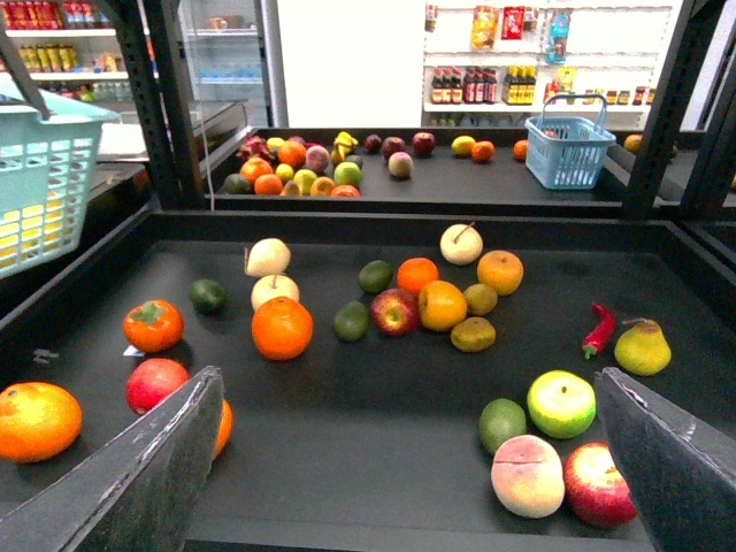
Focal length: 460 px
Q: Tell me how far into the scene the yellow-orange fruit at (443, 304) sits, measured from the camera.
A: Roughly 76 centimeters.
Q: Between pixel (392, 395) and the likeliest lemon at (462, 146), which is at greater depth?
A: The likeliest lemon at (462, 146).
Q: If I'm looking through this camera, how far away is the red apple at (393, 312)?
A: Roughly 74 centimeters.
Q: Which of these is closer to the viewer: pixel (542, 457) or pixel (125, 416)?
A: Pixel (542, 457).
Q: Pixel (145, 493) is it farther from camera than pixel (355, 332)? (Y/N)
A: N.
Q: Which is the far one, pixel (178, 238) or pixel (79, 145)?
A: Pixel (178, 238).
